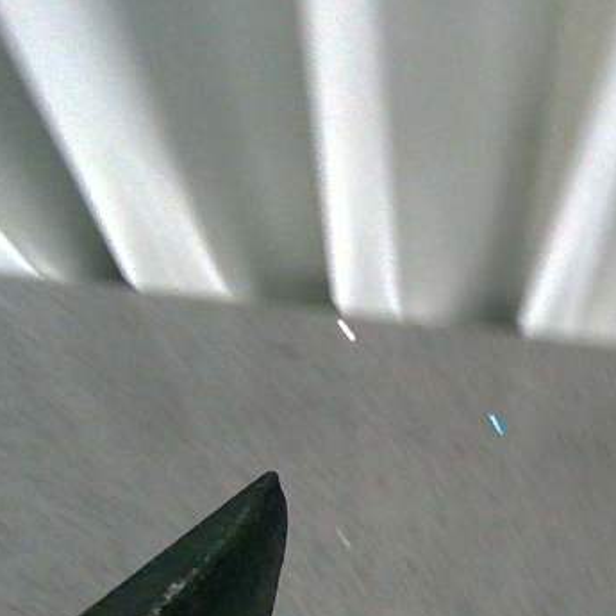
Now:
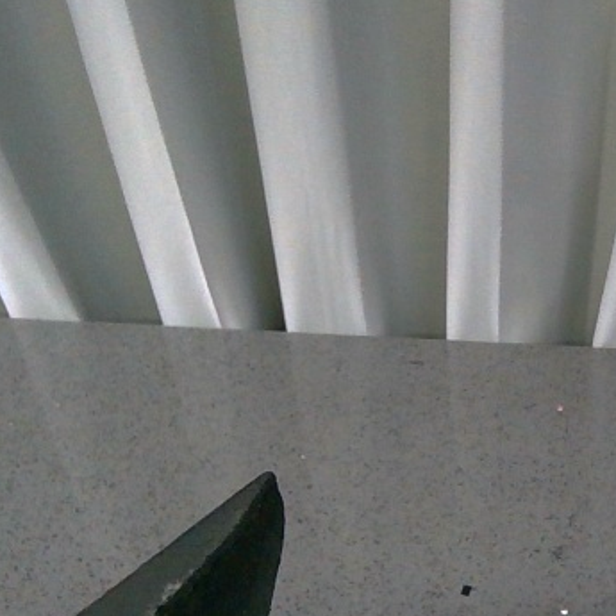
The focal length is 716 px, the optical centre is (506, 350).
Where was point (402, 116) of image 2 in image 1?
[239, 27]
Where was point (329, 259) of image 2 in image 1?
[160, 215]
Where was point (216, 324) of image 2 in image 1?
[34, 275]
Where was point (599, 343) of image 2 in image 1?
[529, 326]
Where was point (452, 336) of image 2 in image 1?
[340, 306]
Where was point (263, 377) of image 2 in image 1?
[84, 369]
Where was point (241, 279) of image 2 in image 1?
[52, 217]
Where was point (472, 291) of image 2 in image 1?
[359, 267]
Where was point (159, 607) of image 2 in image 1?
on the gripper
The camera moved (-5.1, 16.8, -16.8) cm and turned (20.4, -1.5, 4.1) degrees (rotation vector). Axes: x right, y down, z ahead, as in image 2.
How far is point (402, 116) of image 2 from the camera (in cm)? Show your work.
Same point in image 1: (239, 27)
Lens distortion: small
Corrected for the turn = (239, 27) rotated by (-20.4, 1.5, -4.1) degrees = (269, 320)
Disparity in y = 320 - 116 = 204 px
Pixels from centre = 320 - 350 = -30 px
Depth = (focal length * move down - pixels from centre * move ahead) / disparity = (716 * 16.8 - (-30) * (-16.8)) / 204 = (12028.8 - 504) / 204 = 11524.8 / 204 = 56.5 cm
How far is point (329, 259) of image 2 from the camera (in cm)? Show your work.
Same point in image 1: (160, 215)
Lens distortion: small
Corrected for the turn = (160, 215) rotated by (-20.4, 1.5, -4.1) degrees = (182, 497)
Disparity in y = 497 - 259 = 238 px
Pixels from centre = 497 - 350 = 147 px
Depth = (focal length * move down - pixels from centre * move ahead) / disparity = (716 * 16.8 - 147 * (-16.8)) / 238 = (12028.8 - (-2469.6)) / 238 = 14498.4 / 238 = 60.9 cm
